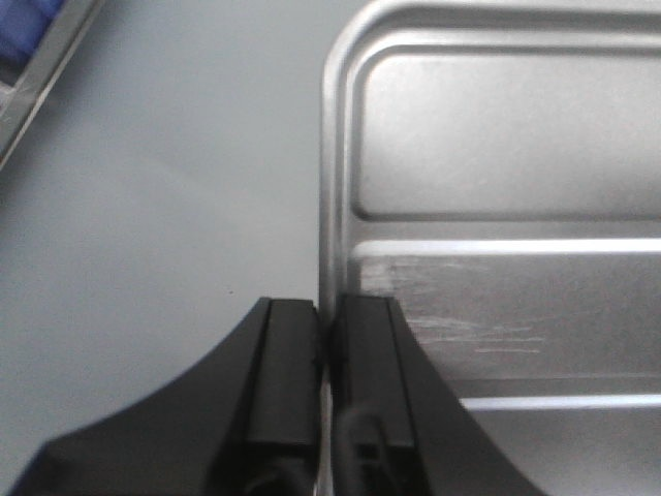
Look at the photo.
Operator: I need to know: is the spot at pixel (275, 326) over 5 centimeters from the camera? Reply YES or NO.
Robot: YES
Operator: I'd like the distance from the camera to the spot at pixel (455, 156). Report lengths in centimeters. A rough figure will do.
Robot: 12 centimeters, roughly.
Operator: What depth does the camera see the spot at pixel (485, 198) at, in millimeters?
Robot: Looks like 122 millimeters.
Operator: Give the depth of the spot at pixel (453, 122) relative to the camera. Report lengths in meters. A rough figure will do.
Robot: Close to 0.12 meters.
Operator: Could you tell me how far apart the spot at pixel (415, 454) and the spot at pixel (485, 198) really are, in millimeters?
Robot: Around 71 millimeters, point to point.
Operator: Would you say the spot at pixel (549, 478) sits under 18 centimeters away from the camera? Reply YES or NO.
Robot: YES
